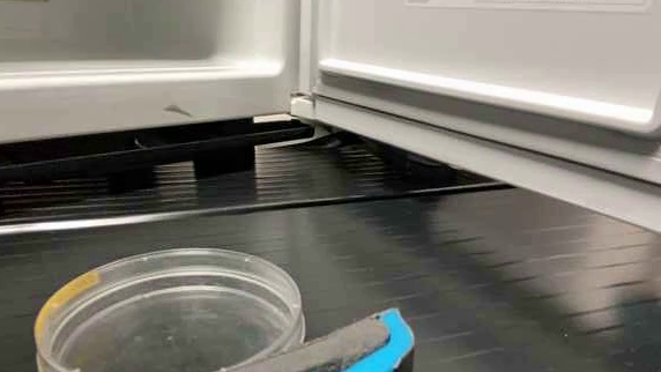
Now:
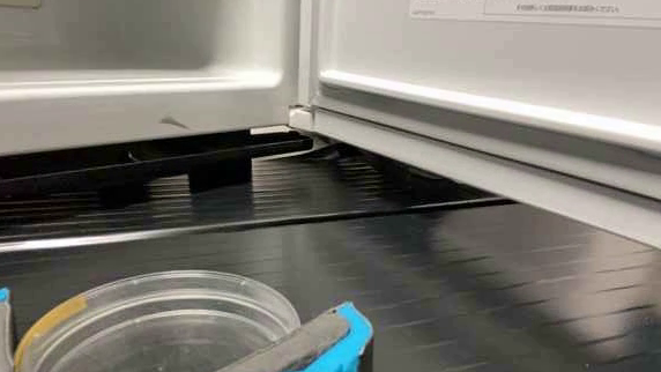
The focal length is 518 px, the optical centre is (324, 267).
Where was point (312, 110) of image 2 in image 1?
[313, 98]
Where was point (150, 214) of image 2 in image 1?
[158, 198]
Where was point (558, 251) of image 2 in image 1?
[549, 232]
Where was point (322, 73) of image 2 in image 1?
[322, 62]
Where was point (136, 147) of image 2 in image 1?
[142, 134]
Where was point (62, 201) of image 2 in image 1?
[73, 187]
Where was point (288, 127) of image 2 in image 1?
[290, 115]
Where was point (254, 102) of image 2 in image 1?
[257, 90]
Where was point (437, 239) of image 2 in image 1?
[435, 222]
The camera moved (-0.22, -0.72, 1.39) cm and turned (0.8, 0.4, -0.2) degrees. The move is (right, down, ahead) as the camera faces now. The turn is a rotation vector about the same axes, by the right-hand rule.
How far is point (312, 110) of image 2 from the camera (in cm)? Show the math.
Same point in image 1: (313, 98)
Lens distortion: small
Corrected for the turn = (313, 98) rotated by (-0.8, -0.4, 0.2) degrees = (310, 106)
Shift in y = 106 - 110 = -4 px, too small to triangulate
Depth ≈ 43.3 cm
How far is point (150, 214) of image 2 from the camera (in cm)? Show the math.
Same point in image 1: (158, 198)
Lens distortion: small
Corrected for the turn = (158, 198) rotated by (-0.8, -0.4, 0.2) degrees = (155, 205)
Shift in y = 205 - 214 = -9 px, too small to triangulate
Depth ≈ 34.5 cm
